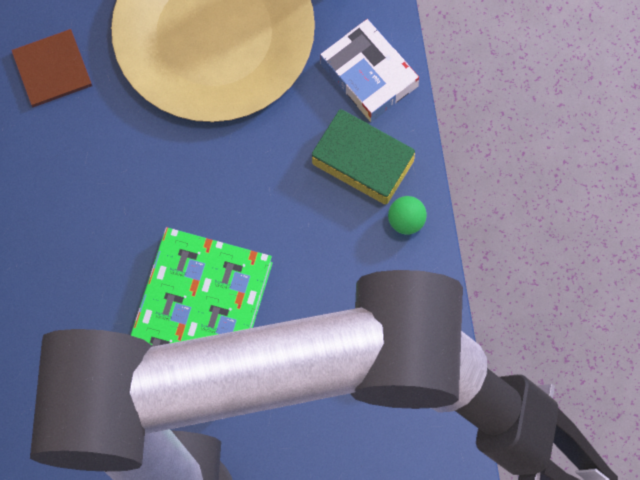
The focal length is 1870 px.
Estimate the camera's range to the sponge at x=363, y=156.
The sponge at x=363, y=156 sits about 2.09 m away.
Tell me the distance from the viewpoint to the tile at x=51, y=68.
Roughly 2.16 m.
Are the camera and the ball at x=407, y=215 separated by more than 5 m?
no
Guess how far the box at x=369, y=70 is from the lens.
The camera is 2.13 m from the box at x=369, y=70.
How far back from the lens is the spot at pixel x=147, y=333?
Roughly 2.04 m.
